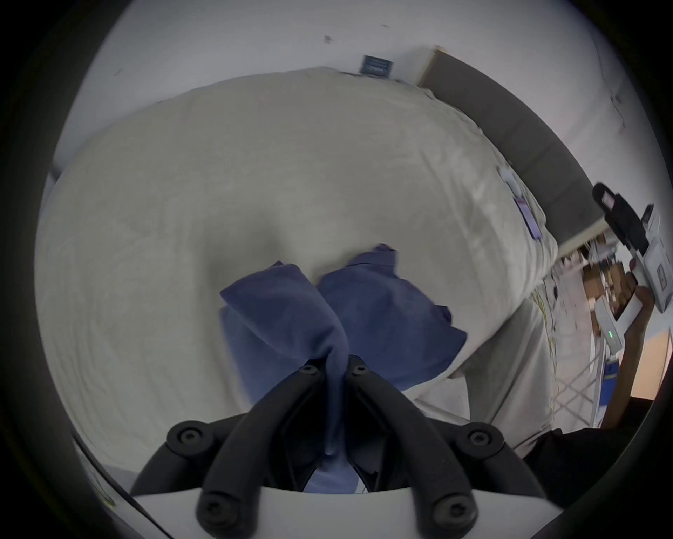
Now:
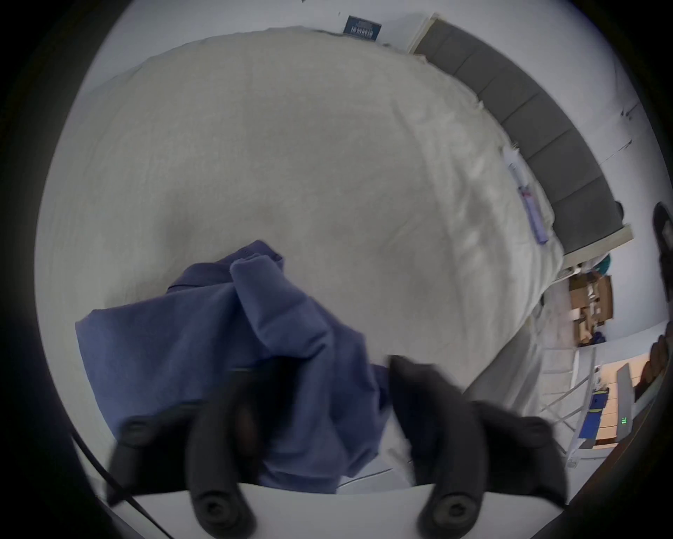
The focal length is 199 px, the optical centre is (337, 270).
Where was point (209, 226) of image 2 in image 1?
[349, 239]
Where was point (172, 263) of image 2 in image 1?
[332, 259]
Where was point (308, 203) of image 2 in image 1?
[394, 227]
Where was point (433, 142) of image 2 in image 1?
[449, 178]
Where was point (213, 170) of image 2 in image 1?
[339, 206]
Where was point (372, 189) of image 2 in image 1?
[422, 217]
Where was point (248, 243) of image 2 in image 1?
[372, 248]
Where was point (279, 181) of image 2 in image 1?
[377, 215]
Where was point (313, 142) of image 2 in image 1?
[387, 190]
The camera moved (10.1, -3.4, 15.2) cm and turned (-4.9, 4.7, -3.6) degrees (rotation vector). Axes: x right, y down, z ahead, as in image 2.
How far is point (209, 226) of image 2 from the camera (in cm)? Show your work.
Same point in image 1: (349, 239)
Lens distortion: too large to triangulate
Estimated depth ≈ 13.6 cm
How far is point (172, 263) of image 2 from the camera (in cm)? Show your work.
Same point in image 1: (332, 259)
Lens distortion: too large to triangulate
Estimated depth ≈ 12.1 cm
